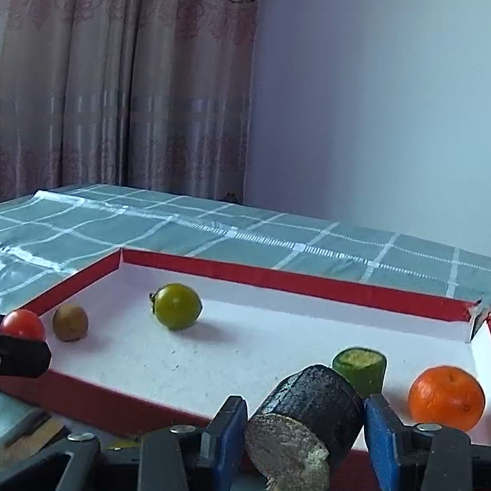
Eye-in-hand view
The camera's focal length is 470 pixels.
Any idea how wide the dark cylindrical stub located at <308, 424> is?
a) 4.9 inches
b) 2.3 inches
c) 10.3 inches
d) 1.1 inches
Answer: d) 1.1 inches
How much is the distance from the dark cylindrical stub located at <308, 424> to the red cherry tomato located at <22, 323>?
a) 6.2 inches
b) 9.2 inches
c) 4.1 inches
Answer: a) 6.2 inches
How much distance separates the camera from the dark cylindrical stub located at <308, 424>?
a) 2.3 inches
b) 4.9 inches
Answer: b) 4.9 inches
